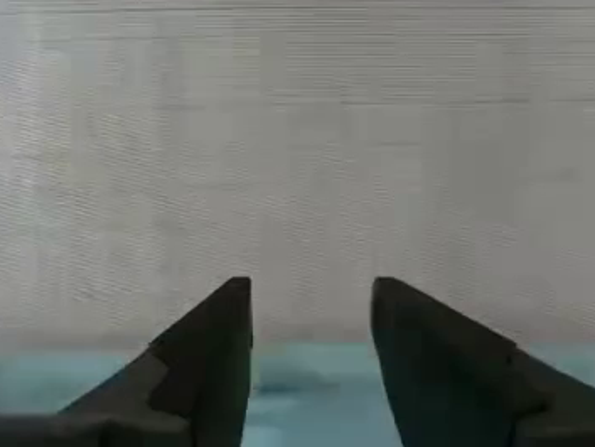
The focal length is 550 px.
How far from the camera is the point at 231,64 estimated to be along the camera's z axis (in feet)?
0.534

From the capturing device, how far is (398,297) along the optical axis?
0.317 ft

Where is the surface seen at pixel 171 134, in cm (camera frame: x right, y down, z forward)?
(-3.8, -2.6, 15.9)

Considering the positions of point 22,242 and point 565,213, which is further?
point 565,213

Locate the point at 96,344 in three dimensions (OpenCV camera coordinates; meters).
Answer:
(-0.057, 0.034, 0.152)

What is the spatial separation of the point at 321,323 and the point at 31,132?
0.331ft

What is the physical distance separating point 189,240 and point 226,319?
7.7 centimetres

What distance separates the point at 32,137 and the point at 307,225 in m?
0.084

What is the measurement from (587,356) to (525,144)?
0.225 ft

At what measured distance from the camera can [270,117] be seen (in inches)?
6.44

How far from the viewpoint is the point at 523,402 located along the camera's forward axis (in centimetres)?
6.3

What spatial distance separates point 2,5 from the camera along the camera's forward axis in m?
0.153

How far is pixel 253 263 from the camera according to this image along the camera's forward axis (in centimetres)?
16.0

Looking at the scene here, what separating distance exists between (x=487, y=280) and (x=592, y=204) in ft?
0.141

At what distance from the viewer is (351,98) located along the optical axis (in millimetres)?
168

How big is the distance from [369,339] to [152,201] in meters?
0.076

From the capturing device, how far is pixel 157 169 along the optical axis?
15.7 centimetres

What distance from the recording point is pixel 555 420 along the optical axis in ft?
0.192

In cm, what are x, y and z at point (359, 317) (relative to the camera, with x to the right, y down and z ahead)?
(1.8, 2.8, 16.4)
